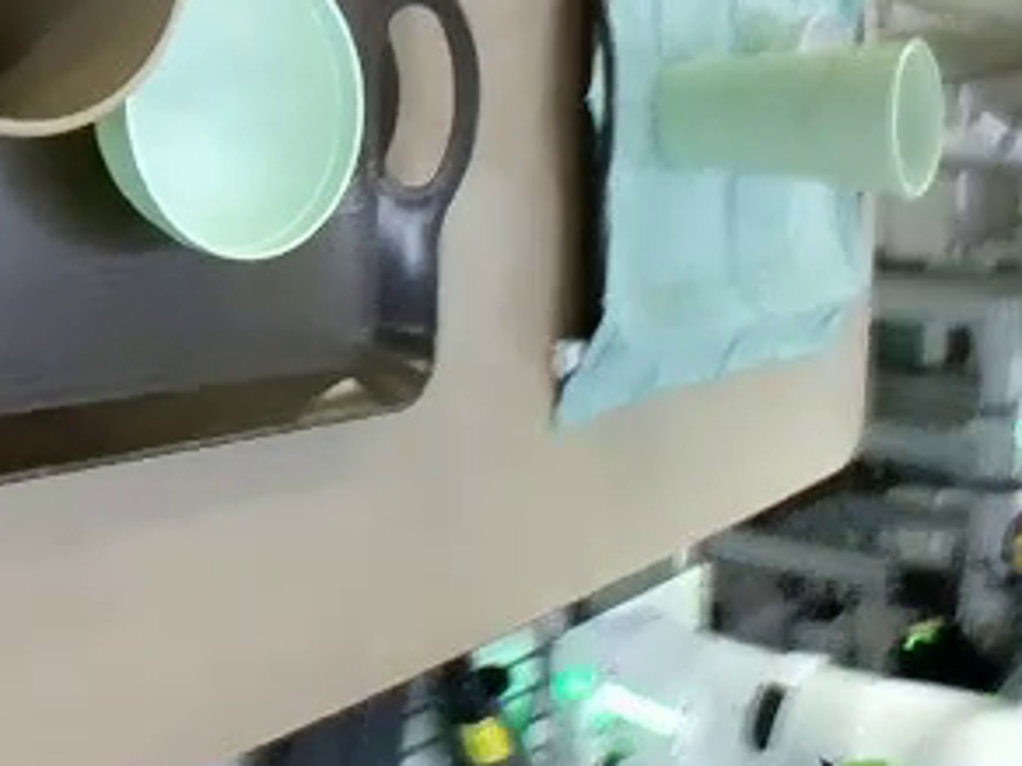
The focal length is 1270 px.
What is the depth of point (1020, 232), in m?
4.534
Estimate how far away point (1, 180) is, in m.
0.429
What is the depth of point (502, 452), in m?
0.683
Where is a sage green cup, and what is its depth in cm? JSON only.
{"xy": [838, 117], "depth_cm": 65.8}
